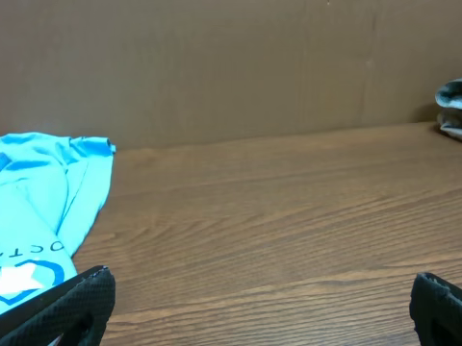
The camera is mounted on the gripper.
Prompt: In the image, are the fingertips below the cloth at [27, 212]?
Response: yes

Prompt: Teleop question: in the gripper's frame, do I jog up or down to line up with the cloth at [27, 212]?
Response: down

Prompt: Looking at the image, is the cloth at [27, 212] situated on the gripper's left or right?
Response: left

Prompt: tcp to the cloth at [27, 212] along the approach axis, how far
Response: 24.0 cm

